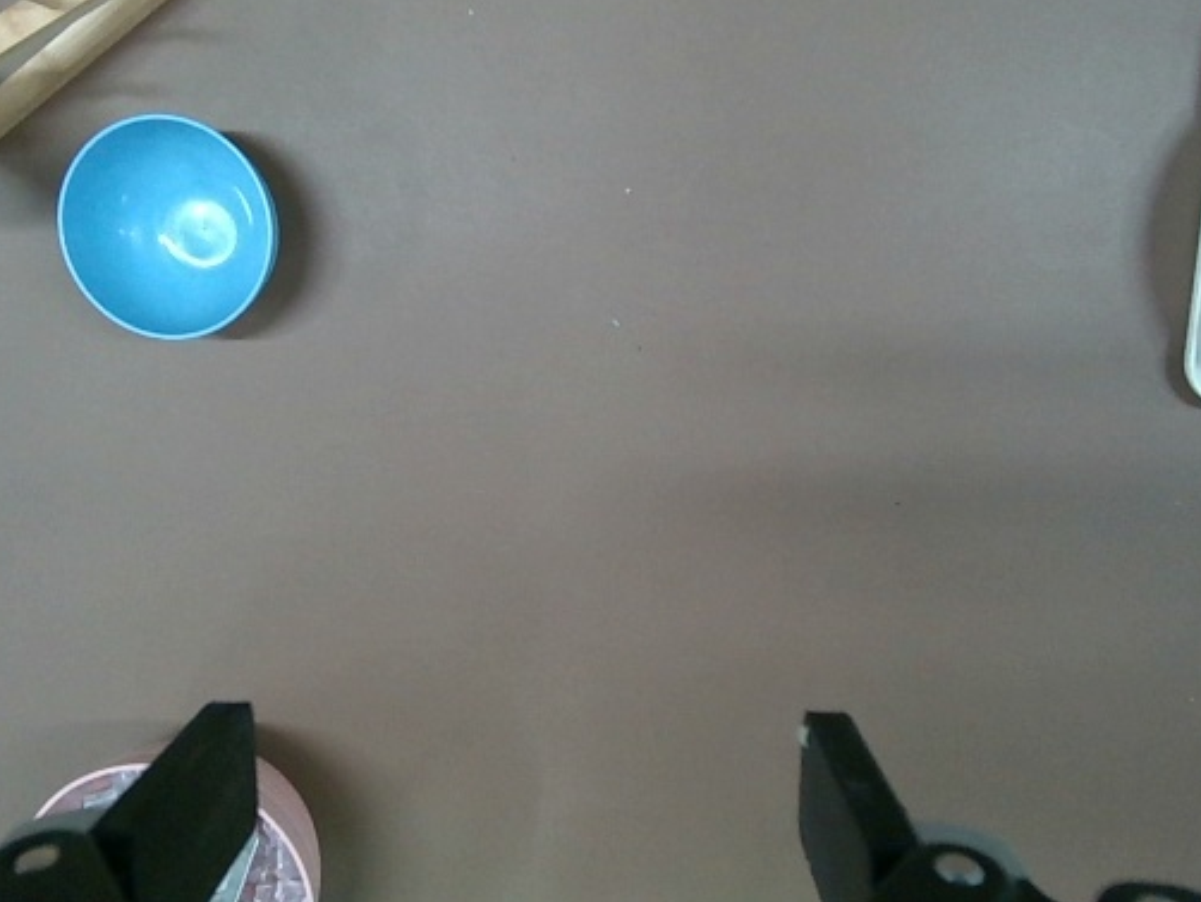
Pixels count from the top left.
- Could you tell me the width of the blue bowl located at (166,226) (millimetres)? No need to be exact.
- 132 mm
- What is the depth value of the pink bowl located at (283,876) (millimetres)? No need to be exact.
- 636 mm
- The blue bowl located at (166,226) is how far from the camera (millimetres)? No need to be exact.
- 598 mm
